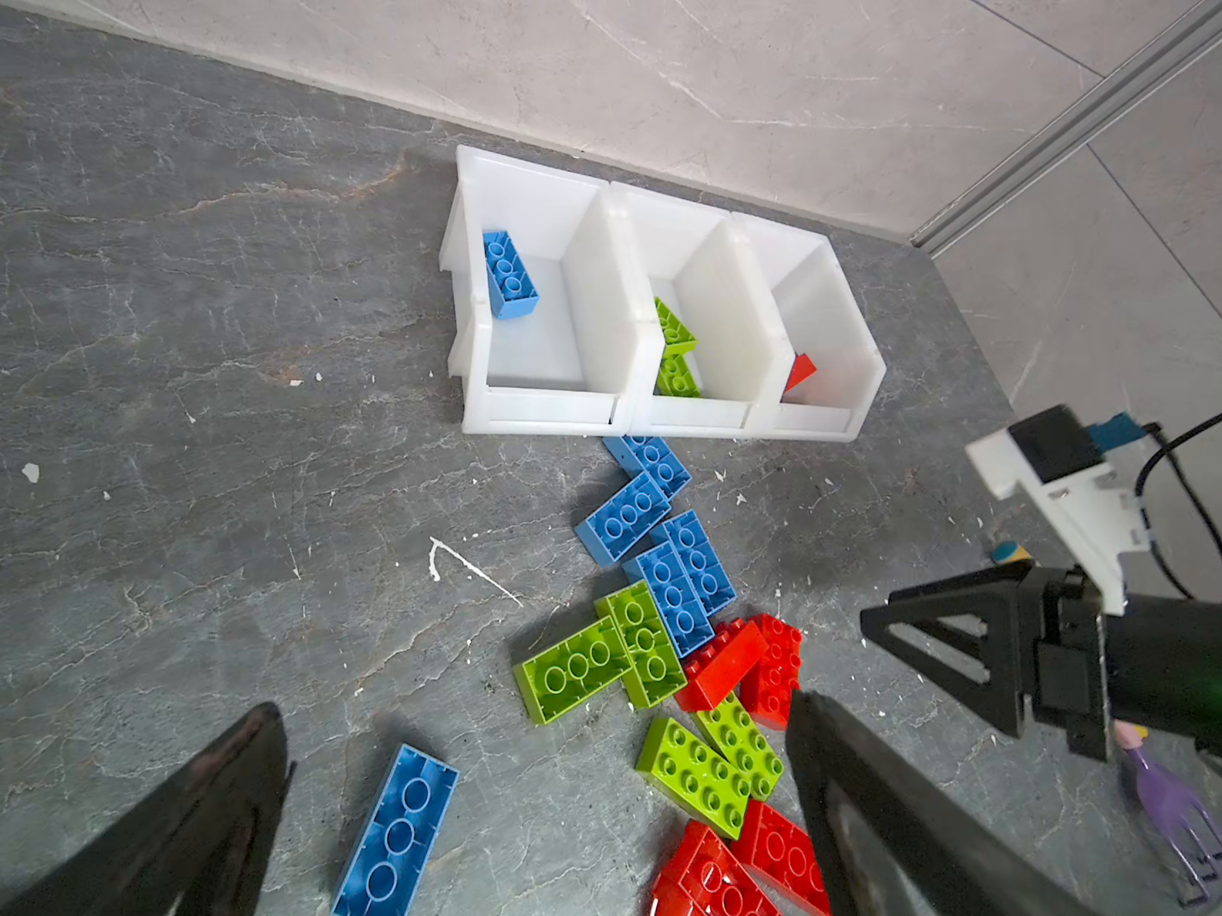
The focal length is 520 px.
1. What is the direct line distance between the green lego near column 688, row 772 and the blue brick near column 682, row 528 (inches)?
5.5 inches
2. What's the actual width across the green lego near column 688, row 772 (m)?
0.036 meters
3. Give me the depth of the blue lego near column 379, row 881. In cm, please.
23.0 centimeters
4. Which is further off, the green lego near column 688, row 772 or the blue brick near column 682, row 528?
the blue brick
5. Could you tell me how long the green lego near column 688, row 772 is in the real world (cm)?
6.9 centimeters
